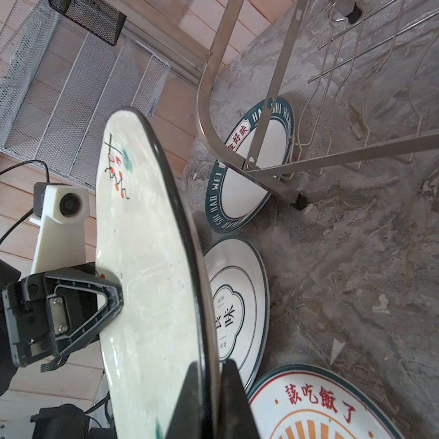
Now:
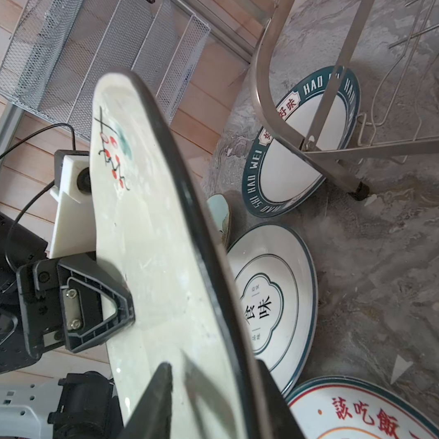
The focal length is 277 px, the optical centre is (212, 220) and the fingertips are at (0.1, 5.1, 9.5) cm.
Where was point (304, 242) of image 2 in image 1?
[258, 251]
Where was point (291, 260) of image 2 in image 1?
[249, 269]
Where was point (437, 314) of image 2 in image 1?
[360, 298]
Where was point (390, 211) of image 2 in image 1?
[323, 217]
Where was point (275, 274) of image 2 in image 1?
[237, 284]
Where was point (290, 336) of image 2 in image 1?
[251, 338]
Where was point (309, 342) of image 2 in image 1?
[263, 339]
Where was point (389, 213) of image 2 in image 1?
[322, 218]
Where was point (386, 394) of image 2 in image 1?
[325, 373]
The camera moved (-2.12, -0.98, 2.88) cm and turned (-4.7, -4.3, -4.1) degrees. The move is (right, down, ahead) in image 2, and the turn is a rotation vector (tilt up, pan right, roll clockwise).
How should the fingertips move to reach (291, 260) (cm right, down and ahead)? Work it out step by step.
Same point in image 1: (249, 269)
Lens distortion: small
With the camera's turn undone = (249, 269) rotated by (4.7, 4.3, 4.1) degrees = (267, 250)
Shift in x = 267 - 291 = -24 px
Pixels from centre = 267 - 212 = 55 px
Depth = (focal length * move right - pixels from centre * move ahead) / shift = (277 * (-2.12) - 55 * 2.88) / (-24) = (-587.24 - 158.4) / (-24) = -745.64 / (-24) = 31.1 cm
Right of the camera ≈ 8.9 cm
Down from the camera ≈ 4.2 cm
Offset = (right, down, depth) - fingertips = (8.9, 4.2, 31.1) - (0.1, 5.1, 9.5) = (8.8, -0.9, 21.6) cm
Would the fingertips close on that exact spot? no
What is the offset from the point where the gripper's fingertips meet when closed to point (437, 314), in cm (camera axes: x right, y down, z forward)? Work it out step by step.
Same point in image 1: (360, 298)
Lens distortion: small
With the camera's turn undone = (360, 298) rotated by (4.7, 4.3, 4.1) degrees = (379, 288)
Shift in x = 379 - 437 = -58 px
Pixels from centre = 379 - 212 = 167 px
Depth = (focal length * move right - pixels from centre * move ahead) / shift = (277 * (-2.12) - 167 * 2.88) / (-58) = (-587.24 - 480.96) / (-58) = -1068.2 / (-58) = 18.4 cm
Right of the camera ≈ 15.1 cm
Down from the camera ≈ 5.8 cm
Offset = (right, down, depth) - fingertips = (15.1, 5.8, 18.4) - (0.1, 5.1, 9.5) = (15.0, 0.7, 8.9) cm
Would the fingertips close on that exact spot? no
